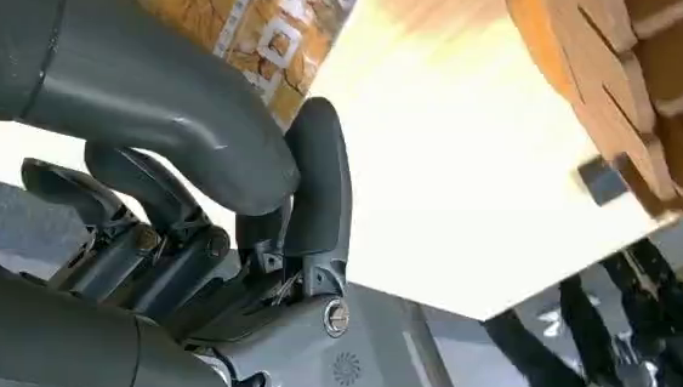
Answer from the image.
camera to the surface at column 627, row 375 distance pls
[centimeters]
Approximately 173.6 cm
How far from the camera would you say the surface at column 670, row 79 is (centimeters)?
Approximately 13.8 cm
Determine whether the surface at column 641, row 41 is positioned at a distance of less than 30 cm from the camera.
Yes
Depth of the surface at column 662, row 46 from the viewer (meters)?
Approximately 0.140 m
